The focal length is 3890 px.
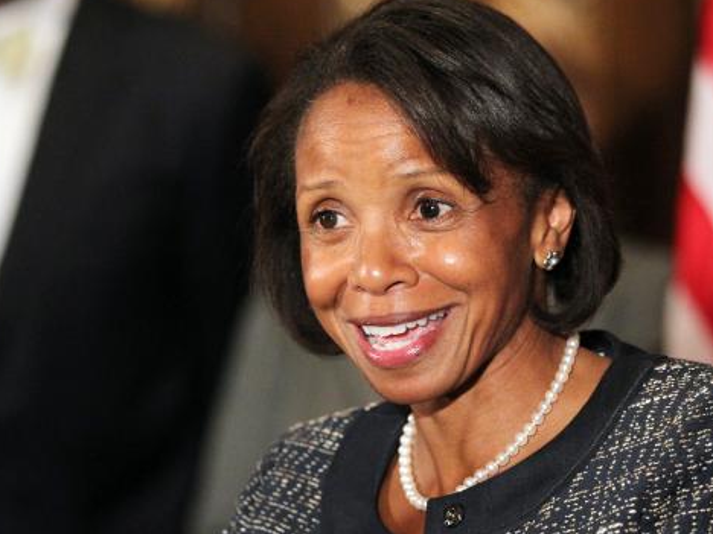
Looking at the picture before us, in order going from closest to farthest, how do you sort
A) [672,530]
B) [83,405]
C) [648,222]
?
[672,530], [83,405], [648,222]

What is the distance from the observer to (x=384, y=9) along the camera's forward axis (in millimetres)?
3894

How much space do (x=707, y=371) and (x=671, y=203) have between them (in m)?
4.96

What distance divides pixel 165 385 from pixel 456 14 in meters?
3.68

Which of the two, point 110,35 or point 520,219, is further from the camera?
point 110,35

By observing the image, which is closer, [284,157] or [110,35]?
[284,157]

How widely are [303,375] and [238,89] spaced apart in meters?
0.94

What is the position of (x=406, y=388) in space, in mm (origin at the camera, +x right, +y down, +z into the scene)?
(50, 123, 3926)

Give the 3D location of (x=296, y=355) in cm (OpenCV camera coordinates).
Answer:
(-11, 16, 684)

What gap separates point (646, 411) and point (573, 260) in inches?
13.1

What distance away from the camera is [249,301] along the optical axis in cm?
743

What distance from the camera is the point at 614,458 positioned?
150 inches

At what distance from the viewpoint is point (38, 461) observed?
726cm

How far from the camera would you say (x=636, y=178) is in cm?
879

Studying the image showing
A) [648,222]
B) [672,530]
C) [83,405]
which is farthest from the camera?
[648,222]

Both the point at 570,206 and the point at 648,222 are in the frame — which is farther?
the point at 648,222

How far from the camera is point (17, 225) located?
7.33 meters

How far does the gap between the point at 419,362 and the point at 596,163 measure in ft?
0.94

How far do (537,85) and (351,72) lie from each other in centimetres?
20

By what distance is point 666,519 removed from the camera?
367cm

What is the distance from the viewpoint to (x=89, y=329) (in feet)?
23.8

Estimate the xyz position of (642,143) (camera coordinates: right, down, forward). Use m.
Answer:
(0.65, -0.28, 8.81)

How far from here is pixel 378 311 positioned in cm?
384
